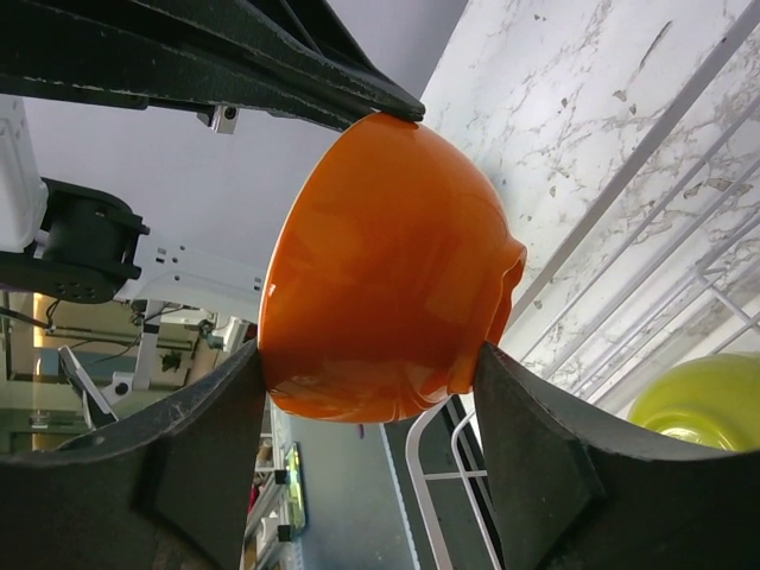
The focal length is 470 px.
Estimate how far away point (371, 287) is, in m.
0.12
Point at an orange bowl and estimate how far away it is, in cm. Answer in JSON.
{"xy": [394, 276], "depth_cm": 12.5}
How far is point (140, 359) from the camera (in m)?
0.89
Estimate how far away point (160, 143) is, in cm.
71.7
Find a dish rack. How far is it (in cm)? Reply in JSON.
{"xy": [669, 303], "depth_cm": 30.7}
